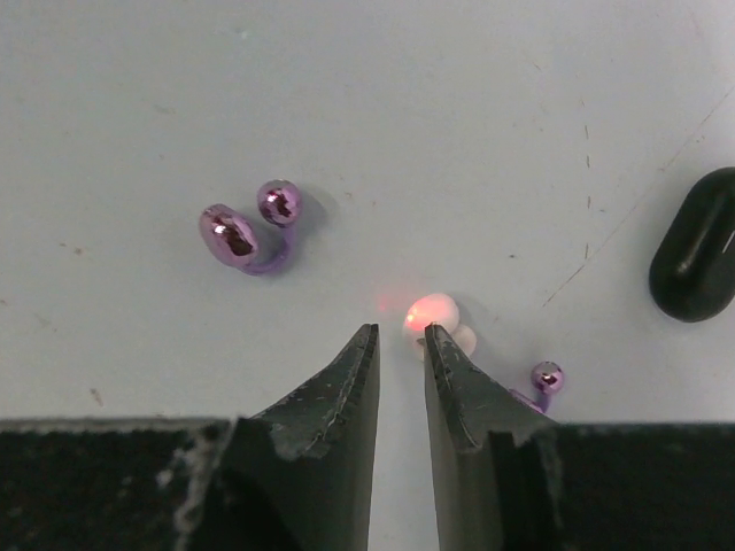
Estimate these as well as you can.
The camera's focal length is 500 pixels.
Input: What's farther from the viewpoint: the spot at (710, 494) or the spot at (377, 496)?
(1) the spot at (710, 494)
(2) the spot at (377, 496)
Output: 2
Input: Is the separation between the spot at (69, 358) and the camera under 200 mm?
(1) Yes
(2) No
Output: 1
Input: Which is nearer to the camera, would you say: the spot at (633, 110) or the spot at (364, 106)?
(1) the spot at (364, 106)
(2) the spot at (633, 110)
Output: 1
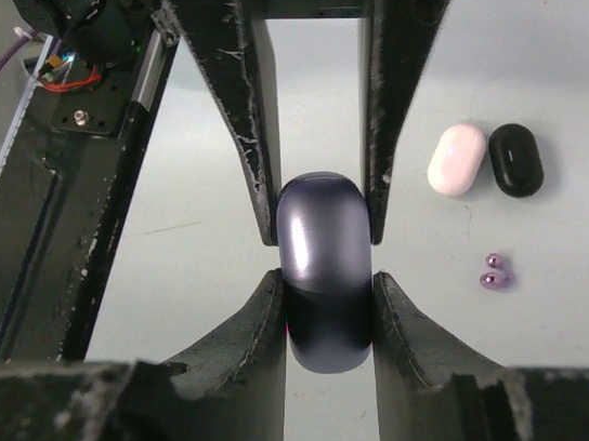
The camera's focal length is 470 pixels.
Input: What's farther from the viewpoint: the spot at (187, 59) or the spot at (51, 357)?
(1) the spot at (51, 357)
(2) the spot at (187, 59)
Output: 2
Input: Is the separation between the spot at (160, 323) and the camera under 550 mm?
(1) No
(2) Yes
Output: 2
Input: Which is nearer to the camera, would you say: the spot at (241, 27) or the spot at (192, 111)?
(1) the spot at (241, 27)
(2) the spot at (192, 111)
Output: 1
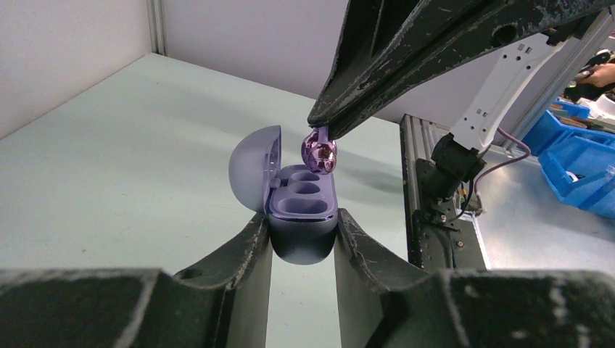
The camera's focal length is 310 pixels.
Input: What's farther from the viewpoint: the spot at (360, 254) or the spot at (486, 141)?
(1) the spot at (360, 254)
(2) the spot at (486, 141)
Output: 2
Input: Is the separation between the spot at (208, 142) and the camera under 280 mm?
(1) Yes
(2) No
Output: 2
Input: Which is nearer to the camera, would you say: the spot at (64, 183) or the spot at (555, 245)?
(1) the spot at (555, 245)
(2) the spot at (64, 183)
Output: 2
